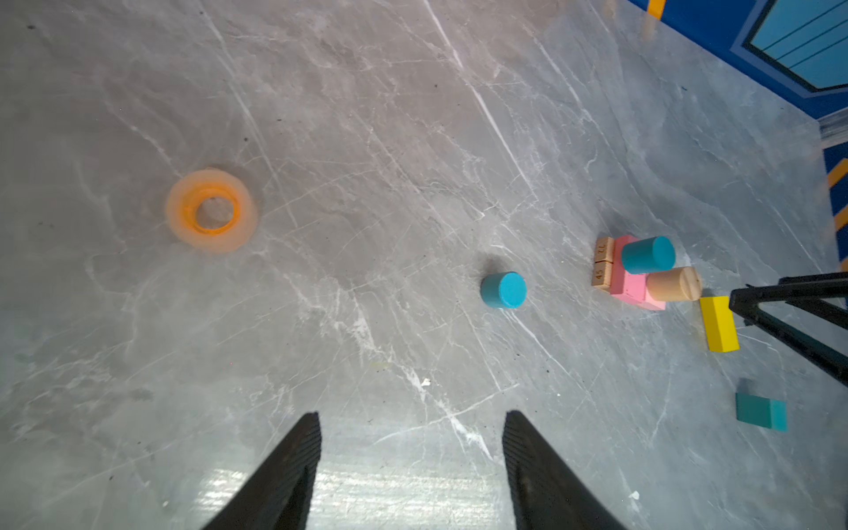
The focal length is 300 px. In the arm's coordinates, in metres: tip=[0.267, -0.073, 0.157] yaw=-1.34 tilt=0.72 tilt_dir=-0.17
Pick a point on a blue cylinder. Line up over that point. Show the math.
Blue cylinder: at (649, 256)
Going straight down, the gripper lands at: (349, 367)
Gap right in the picture: about 0.261 m
Gap up in the picture: about 0.084 m
Picture right, in the arm's axes = (cos(yaw), sin(yaw)) = (cos(-1.34), sin(-1.34)) = (0.229, -0.973)
Picture up, in the arm's axes = (-sin(yaw), cos(yaw)) = (0.973, 0.229)
Move = gap right * picture right + gap up * picture up = 0.261 * (0.229, -0.973) + 0.084 * (0.973, 0.229) = (0.142, -0.235) m
Goal = tip + move = (0.267, -0.073) + (0.142, -0.235) = (0.409, -0.308) m
Length of the move = sqrt(0.142^2 + (-0.235)^2) = 0.275 m
Already lined up (within 0.02 m)? 0.275 >= 0.02, so no
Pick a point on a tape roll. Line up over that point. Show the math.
Tape roll: at (207, 184)
Going straight down, the gripper lands at: (349, 367)
Gap right in the picture: about -0.101 m
Gap up in the picture: about 0.119 m
Picture right, in the arm's axes = (cos(yaw), sin(yaw)) = (cos(-1.34), sin(-1.34)) = (0.229, -0.973)
Picture up, in the arm's axes = (-sin(yaw), cos(yaw)) = (0.973, 0.229)
Move = gap right * picture right + gap up * picture up = -0.101 * (0.229, -0.973) + 0.119 * (0.973, 0.229) = (0.093, 0.126) m
Goal = tip + move = (0.267, -0.073) + (0.093, 0.126) = (0.360, 0.053) m
Length of the move = sqrt(0.093^2 + 0.126^2) = 0.157 m
Already lined up (within 0.02 m)? 0.157 >= 0.02, so no
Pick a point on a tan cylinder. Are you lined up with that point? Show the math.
Tan cylinder: at (672, 285)
Going straight down, the gripper lands at: (349, 367)
Gap right in the picture: about 0.294 m
Gap up in the picture: about 0.060 m
Picture right, in the arm's axes = (cos(yaw), sin(yaw)) = (cos(-1.34), sin(-1.34)) = (0.229, -0.973)
Picture up, in the arm's axes = (-sin(yaw), cos(yaw)) = (0.973, 0.229)
Move = gap right * picture right + gap up * picture up = 0.294 * (0.229, -0.973) + 0.060 * (0.973, 0.229) = (0.126, -0.272) m
Goal = tip + move = (0.267, -0.073) + (0.126, -0.272) = (0.393, -0.345) m
Length of the move = sqrt(0.126^2 + (-0.272)^2) = 0.300 m
Lined up (within 0.02 m)? 0.300 >= 0.02, so no
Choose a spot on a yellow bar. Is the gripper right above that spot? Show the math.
Yellow bar: at (722, 339)
Going straight down, the gripper lands at: (349, 367)
Gap right in the picture: about 0.429 m
Gap up in the picture: about 0.009 m
Picture right, in the arm's axes = (cos(yaw), sin(yaw)) = (cos(-1.34), sin(-1.34)) = (0.229, -0.973)
Picture up, in the arm's axes = (-sin(yaw), cos(yaw)) = (0.973, 0.229)
Move = gap right * picture right + gap up * picture up = 0.429 * (0.229, -0.973) + 0.009 * (0.973, 0.229) = (0.107, -0.415) m
Goal = tip + move = (0.267, -0.073) + (0.107, -0.415) = (0.374, -0.488) m
Length of the move = sqrt(0.107^2 + (-0.415)^2) = 0.429 m
Lined up (within 0.02 m)? 0.429 >= 0.02, so no
